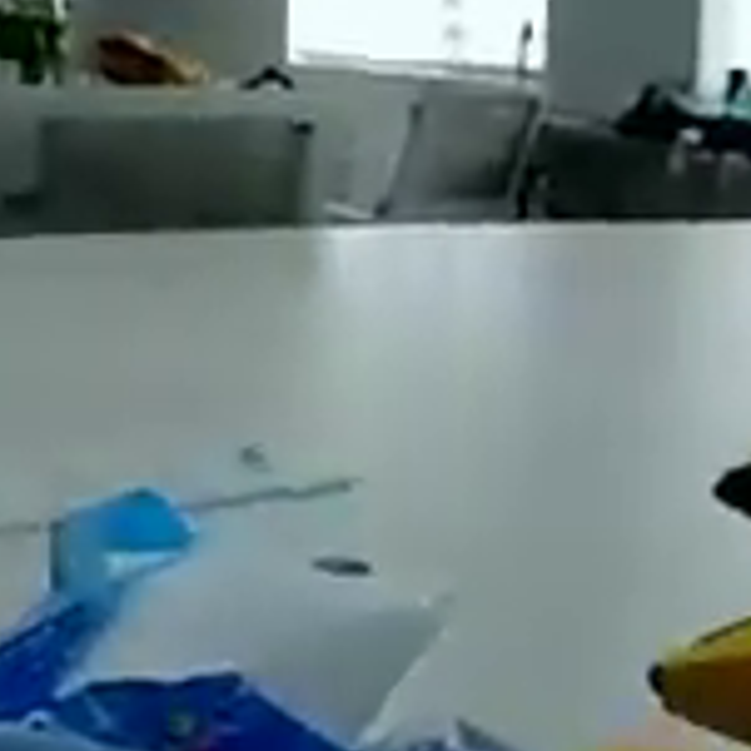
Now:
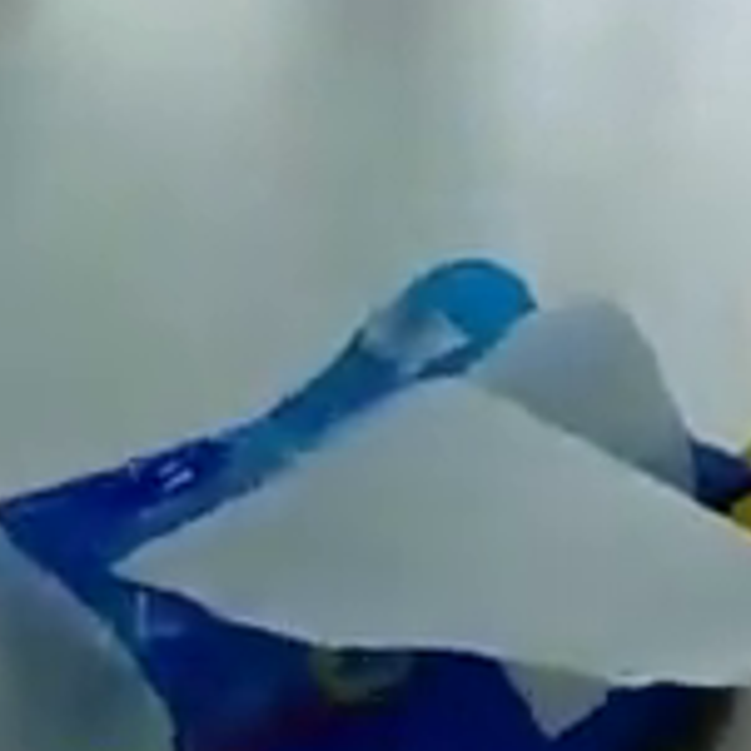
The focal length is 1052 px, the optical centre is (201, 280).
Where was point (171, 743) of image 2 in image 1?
hidden
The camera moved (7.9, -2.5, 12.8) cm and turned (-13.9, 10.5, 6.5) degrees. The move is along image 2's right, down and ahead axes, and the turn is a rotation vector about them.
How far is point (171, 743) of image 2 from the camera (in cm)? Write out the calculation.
Same point in image 1: hidden, so can't triangulate
Depth by eye ≈ 11.4 cm
